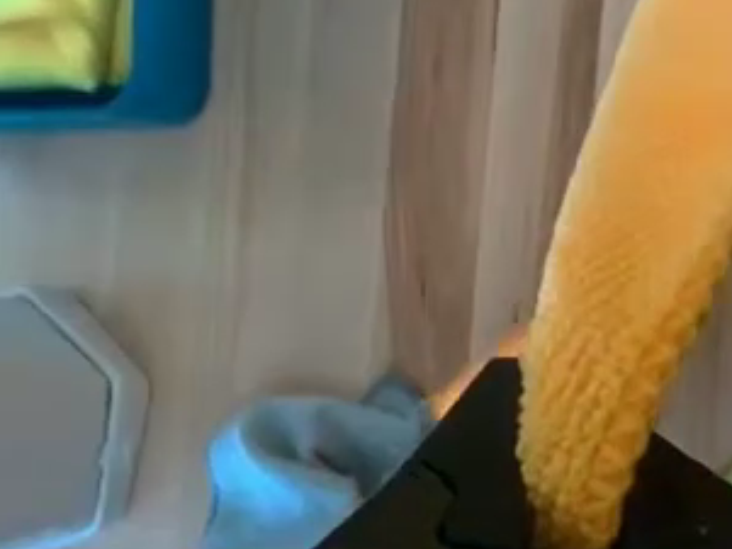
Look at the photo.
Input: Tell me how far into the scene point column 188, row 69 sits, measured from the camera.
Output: ~36.2 centimetres
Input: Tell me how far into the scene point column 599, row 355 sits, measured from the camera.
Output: ~7.5 centimetres
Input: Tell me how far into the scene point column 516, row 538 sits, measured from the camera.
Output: ~6.0 centimetres
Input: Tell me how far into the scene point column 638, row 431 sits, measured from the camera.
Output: ~7.2 centimetres
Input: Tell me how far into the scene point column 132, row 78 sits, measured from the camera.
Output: ~32.6 centimetres
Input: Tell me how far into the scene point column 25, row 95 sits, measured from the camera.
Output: ~40.1 centimetres
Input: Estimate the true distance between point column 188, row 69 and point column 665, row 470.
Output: ~33.0 centimetres
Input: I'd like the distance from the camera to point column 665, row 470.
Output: ~7.0 centimetres
